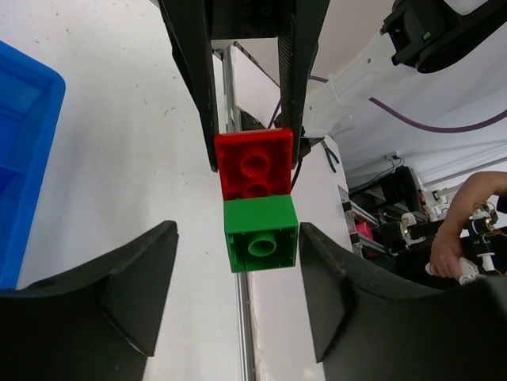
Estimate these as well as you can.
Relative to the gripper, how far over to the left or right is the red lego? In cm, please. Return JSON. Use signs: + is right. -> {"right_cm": 0.8}
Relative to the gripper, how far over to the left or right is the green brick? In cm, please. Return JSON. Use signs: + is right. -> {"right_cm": 1.1}
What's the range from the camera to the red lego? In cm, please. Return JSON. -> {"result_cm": 13.2}
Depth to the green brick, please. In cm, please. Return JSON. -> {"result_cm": 13.1}
